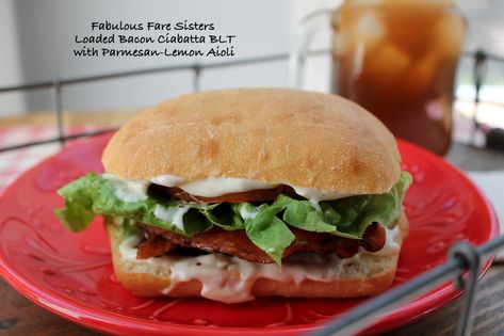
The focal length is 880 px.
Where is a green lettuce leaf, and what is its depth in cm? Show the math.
Location: (233, 217)
Opposite edges: (54, 210), (396, 217)
Apparent size = √((396 − 54)² + (217 − 210)²) = 342 px
True size ≈ 13.2 cm
Distance = focal length × true size / apparent size = 880 × 13.2 / 342 = 34.0 cm
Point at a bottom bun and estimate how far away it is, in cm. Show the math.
Location: (256, 274)
Opposite edges: (115, 272), (394, 272)
Apparent size = 394 − 115 = 279 px
True size ≈ 10.9 cm
Distance = focal length × true size / apparent size = 880 × 10.9 / 279 = 34.4 cm
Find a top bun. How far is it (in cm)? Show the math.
Location: (260, 142)
Opposite edges: (115, 136), (396, 148)
Apparent size = √((396 − 115)² + (148 − 136)²) = 281 px
True size ≈ 11.0 cm
Distance = focal length × true size / apparent size = 880 × 11.0 / 281 = 34.4 cm
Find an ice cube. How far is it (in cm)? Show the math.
Location: (387, 62)
Opposite edges: (364, 69), (408, 54)
Apparent size = √((408 − 364)² + (69 − 54)²) = 46 px
True size ≈ 2.5 cm
Distance = focal length × true size / apparent size = 880 × 2.5 / 46 = 47.8 cm
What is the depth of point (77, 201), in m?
0.364
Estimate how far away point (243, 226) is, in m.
0.334
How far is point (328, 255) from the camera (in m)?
0.348
